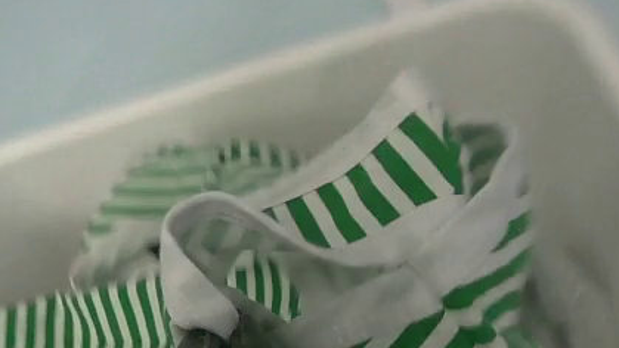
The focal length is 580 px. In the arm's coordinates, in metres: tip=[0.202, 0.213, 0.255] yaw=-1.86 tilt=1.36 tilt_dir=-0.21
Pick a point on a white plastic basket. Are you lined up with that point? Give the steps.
White plastic basket: at (517, 58)
Spot straight below the gripper: (226, 322)
Error right in the picture ≈ 0.114 m
Error up in the picture ≈ 0.168 m
Picture right, in the arm's axes = (cos(yaw), sin(yaw)) = (cos(-1.86), sin(-1.86)) = (-0.285, -0.958)
Picture up, in the arm's axes = (-sin(yaw), cos(yaw)) = (0.958, -0.285)
Move = error right × picture right + error up × picture up = 0.114 × (-0.285, -0.958) + 0.168 × (0.958, -0.285) = (0.128, -0.157) m
Target = tip + move = (0.202, 0.213) + (0.128, -0.157) = (0.330, 0.056) m
Distance to move = √(0.128² + (-0.157)²) = 0.203 m
Lined up (within 0.02 m)? 0.203 ≥ 0.02, so no
